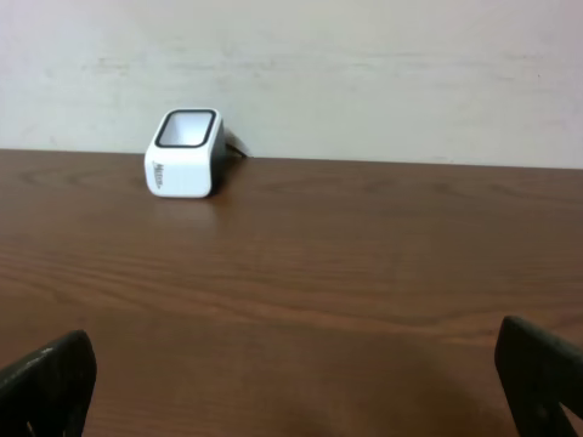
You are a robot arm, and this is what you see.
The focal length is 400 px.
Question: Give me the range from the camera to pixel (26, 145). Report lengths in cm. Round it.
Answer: Approximately 69 centimeters.

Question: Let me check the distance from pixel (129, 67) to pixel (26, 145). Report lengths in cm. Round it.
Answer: Approximately 27 centimeters.

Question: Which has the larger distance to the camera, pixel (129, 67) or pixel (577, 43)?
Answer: Pixel (129, 67).

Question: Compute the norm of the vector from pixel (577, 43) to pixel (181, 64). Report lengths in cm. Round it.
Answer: Approximately 51 centimeters.

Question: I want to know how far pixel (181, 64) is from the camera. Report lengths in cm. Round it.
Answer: Approximately 57 centimeters.

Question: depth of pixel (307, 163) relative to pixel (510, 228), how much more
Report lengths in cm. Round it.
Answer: Approximately 17 centimeters.

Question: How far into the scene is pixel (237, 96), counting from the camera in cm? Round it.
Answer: Approximately 58 centimeters.

